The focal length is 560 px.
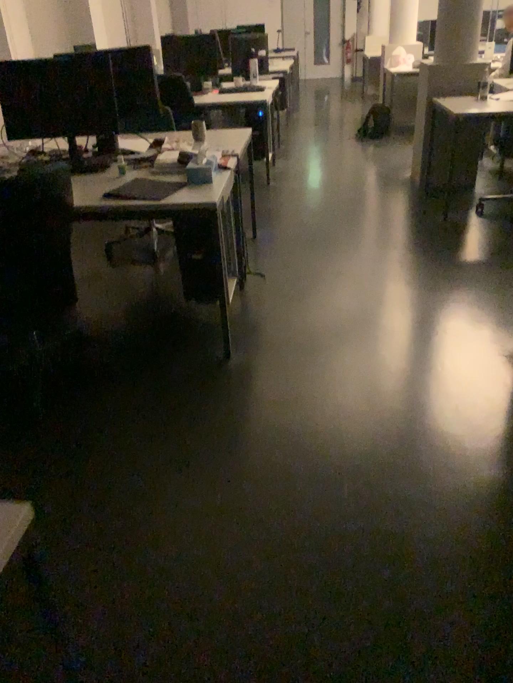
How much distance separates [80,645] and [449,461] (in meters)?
1.27

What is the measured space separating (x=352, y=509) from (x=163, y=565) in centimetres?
60

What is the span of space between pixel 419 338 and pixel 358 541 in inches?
49.0

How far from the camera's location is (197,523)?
5.75 feet

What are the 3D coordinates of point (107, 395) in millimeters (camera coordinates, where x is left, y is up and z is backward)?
(633, -260, -2406)

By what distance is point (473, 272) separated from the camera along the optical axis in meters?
3.30

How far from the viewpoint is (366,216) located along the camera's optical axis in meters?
4.34

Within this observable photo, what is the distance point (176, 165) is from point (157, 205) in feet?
1.67

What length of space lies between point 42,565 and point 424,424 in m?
1.38

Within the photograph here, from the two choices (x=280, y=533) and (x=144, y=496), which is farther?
(x=144, y=496)

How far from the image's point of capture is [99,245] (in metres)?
4.07

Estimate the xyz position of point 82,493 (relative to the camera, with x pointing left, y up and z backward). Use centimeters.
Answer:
(58, -54, -189)

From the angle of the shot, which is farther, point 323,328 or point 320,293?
point 320,293

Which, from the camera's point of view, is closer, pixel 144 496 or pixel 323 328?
pixel 144 496

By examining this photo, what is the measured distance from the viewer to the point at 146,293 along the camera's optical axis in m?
3.29

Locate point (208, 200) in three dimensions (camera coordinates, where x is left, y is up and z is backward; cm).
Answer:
(20, 57, -239)

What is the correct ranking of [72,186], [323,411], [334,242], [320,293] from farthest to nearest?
[334,242] → [320,293] → [72,186] → [323,411]

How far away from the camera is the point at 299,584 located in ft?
5.08

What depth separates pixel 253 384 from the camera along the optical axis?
2.41 m

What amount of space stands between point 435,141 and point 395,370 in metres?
2.87

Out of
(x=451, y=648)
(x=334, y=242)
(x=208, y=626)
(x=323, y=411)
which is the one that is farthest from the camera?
(x=334, y=242)

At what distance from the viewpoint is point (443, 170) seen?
452 cm

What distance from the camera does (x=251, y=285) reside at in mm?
3309
